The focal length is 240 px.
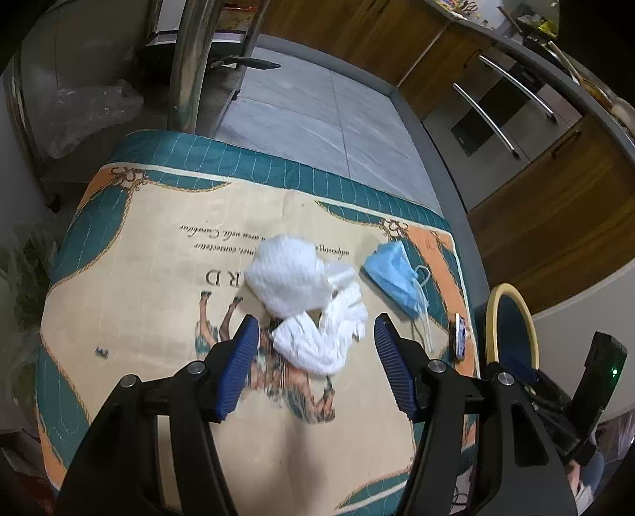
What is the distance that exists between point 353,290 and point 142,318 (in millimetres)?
183

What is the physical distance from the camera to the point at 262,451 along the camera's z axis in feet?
0.46

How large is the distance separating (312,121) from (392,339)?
0.86 meters

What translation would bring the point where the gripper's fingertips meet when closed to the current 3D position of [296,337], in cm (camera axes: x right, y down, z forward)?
(-1.3, 2.2, 4.3)

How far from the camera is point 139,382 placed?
0.06m

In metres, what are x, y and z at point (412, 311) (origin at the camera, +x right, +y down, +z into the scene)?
(0.106, 0.055, 0.245)

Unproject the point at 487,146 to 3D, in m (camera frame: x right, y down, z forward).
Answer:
(0.630, -0.415, 0.651)

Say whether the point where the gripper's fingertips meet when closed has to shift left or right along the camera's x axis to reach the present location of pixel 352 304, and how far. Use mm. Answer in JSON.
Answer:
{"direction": "right", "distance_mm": 35}

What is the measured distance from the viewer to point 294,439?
6.07 inches

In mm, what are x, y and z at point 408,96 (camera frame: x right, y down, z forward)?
(555, -968, 1124)

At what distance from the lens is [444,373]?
6.7 centimetres

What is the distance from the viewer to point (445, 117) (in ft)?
2.79

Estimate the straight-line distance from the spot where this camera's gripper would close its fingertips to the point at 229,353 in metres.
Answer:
0.06

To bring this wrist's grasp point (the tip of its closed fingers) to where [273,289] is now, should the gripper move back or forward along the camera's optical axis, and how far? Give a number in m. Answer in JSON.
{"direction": "forward", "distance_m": 0.034}

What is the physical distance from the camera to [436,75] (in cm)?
88.5

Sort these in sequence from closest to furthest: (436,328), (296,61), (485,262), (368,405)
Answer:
(368,405) < (436,328) < (485,262) < (296,61)

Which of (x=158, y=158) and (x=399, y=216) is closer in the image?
(x=158, y=158)

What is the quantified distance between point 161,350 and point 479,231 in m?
0.87

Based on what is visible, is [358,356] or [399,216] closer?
[358,356]

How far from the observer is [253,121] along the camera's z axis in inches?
25.37

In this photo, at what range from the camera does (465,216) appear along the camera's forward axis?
2.461 ft

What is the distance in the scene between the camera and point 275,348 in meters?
0.18

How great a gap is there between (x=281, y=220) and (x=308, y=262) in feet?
0.29

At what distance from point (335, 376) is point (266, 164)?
231 millimetres

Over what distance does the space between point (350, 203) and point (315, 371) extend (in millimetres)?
196

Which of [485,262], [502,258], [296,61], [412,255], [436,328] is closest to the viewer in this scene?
[436,328]

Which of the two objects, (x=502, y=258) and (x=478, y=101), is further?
(x=478, y=101)
